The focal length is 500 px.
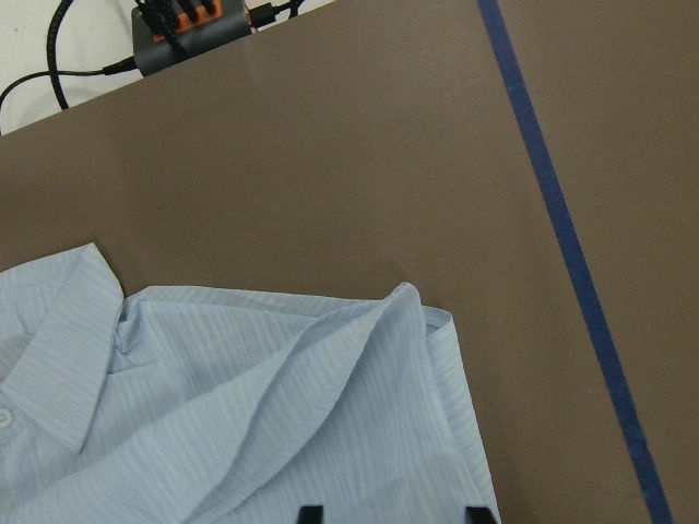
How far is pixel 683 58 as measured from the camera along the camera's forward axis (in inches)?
10.33

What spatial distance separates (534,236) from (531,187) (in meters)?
0.03

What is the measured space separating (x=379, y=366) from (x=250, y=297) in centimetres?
8.3

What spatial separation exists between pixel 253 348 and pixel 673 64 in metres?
0.27

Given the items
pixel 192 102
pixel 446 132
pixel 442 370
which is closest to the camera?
pixel 442 370

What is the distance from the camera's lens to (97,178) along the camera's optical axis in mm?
309

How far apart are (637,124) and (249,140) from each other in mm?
212

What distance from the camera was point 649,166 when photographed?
0.858 ft

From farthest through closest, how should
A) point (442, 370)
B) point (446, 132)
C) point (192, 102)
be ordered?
point (192, 102) → point (446, 132) → point (442, 370)

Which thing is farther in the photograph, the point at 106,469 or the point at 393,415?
the point at 106,469

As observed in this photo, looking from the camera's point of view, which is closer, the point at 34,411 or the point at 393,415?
the point at 393,415

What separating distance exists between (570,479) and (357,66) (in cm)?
25.1

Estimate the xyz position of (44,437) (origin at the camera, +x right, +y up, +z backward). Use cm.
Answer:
(-18.5, -10.7, -30.4)

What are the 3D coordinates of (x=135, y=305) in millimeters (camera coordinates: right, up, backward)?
(-126, -26, -297)

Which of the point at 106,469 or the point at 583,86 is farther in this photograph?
the point at 106,469

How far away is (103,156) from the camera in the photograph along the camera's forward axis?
1.014ft

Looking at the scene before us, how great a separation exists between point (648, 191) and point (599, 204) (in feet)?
0.08

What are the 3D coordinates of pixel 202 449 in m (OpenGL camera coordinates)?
(-0.085, -0.108, -0.288)

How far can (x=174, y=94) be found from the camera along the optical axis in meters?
0.30

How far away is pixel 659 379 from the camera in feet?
0.84

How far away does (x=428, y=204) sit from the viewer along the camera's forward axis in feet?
0.92

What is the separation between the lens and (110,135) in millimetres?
309

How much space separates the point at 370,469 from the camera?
0.27m
